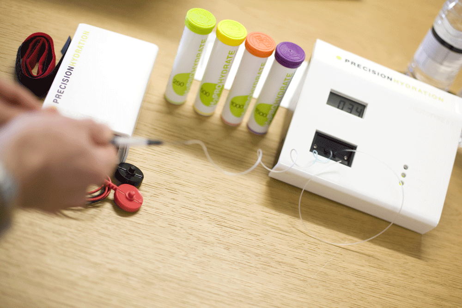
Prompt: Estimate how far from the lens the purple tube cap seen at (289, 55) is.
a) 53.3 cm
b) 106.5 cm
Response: a

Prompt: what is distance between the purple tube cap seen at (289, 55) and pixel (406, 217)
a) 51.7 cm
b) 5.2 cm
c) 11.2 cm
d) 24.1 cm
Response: d

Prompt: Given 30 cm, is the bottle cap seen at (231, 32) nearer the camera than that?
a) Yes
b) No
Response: b

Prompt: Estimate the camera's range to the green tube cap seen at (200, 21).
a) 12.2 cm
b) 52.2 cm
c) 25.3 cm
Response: b

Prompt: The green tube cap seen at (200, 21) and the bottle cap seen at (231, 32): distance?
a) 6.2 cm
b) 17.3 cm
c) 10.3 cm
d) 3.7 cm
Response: d

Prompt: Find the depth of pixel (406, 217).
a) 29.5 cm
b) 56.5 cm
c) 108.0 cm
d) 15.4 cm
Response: b

